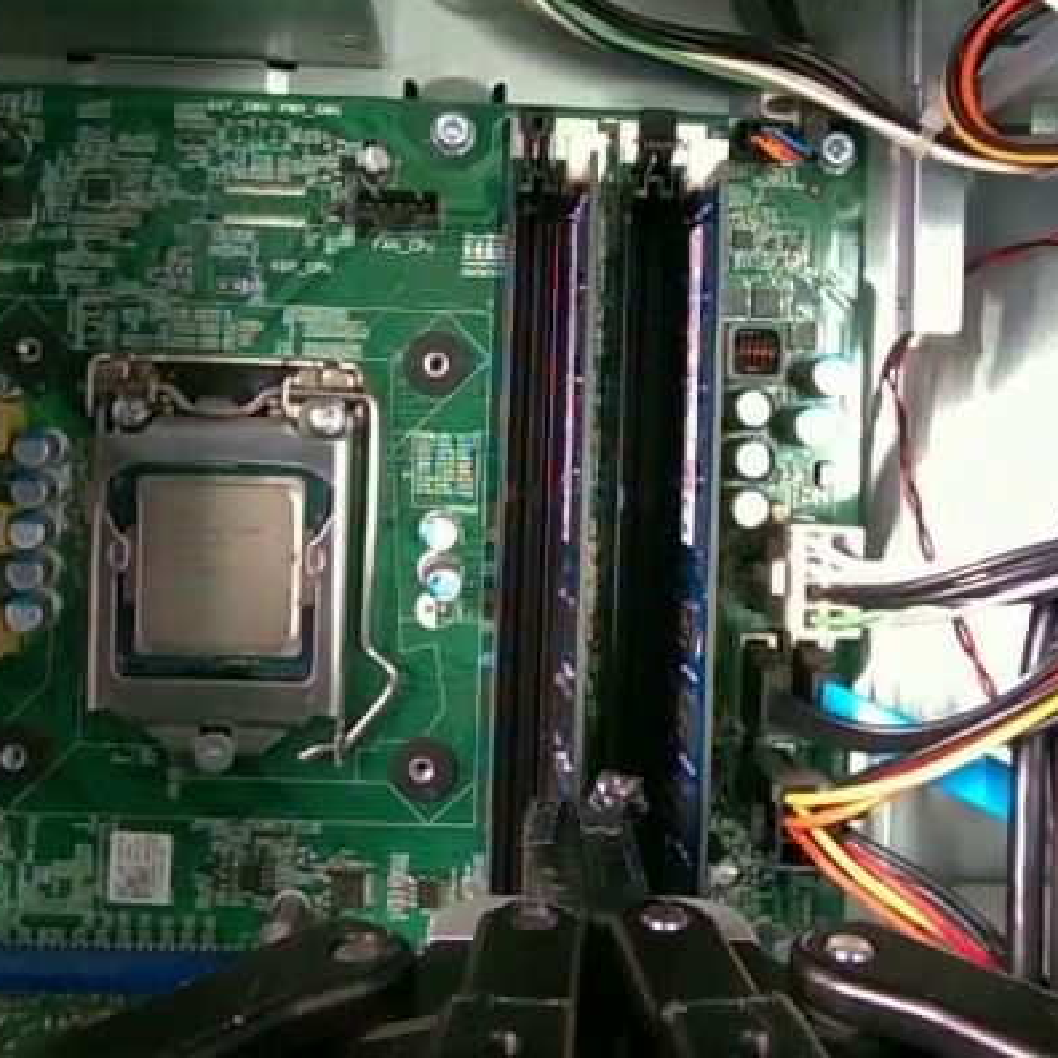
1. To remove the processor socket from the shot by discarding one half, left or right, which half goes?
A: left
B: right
A
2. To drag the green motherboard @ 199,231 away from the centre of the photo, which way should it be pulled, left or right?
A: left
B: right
A
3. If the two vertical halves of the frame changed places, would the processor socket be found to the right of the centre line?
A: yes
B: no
A
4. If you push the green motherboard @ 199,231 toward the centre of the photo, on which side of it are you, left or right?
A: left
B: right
A
